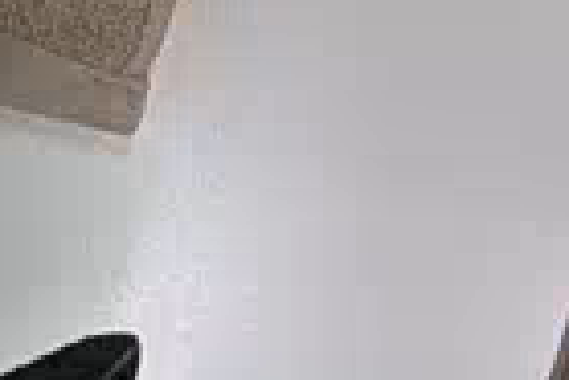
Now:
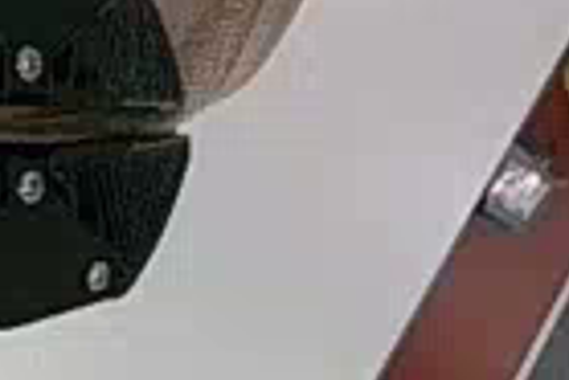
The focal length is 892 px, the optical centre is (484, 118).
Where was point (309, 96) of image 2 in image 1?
out of view
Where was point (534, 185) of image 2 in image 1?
out of view
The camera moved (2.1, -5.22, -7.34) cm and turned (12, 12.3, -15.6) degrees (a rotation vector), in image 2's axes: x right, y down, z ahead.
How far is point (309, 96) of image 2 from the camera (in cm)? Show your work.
Match in image 1: out of view, so can't triangulate
Estimated depth ≈ 36.8 cm
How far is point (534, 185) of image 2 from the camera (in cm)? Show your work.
Match in image 1: out of view, so can't triangulate
Estimated depth ≈ 226.3 cm
